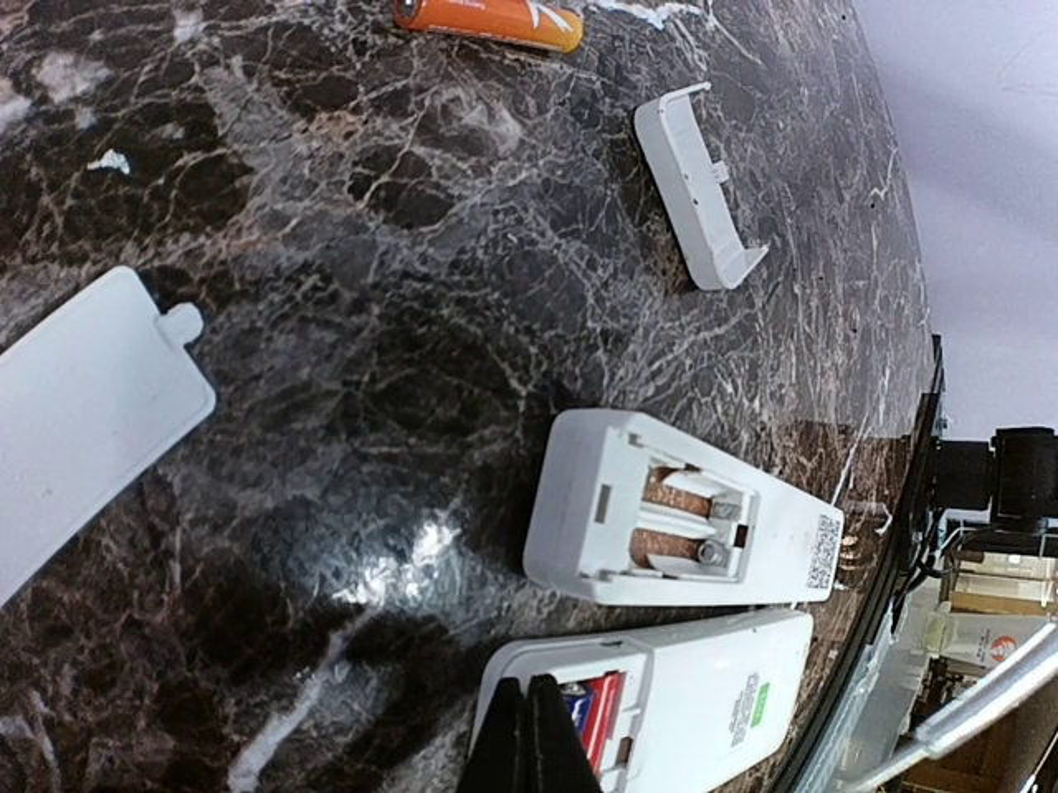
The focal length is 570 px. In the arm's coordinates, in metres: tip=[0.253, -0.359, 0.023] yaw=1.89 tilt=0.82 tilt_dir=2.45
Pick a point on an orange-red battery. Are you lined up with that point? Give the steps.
Orange-red battery: at (531, 23)
Spot straight below the gripper: (481, 673)
Offset right in the image: about 0.007 m
Offset up in the image: about 0.128 m
Image right, in the arm's axes = (cos(yaw), sin(yaw)) = (cos(1.89), sin(1.89)) = (-0.314, 0.949)
Image up, in the arm's axes = (-sin(yaw), cos(yaw)) = (-0.949, -0.314)
Move = offset right * image right + offset up * image up = 0.007 * (-0.314, 0.949) + 0.128 * (-0.949, -0.314) = (-0.124, -0.034) m
Target = tip + move = (0.253, -0.359) + (-0.124, -0.034) = (0.129, -0.393) m
Distance to move = sqrt((-0.124)^2 + (-0.034)^2) = 0.129 m
Lined up (within 0.02 m)? 0.129 >= 0.02, so no
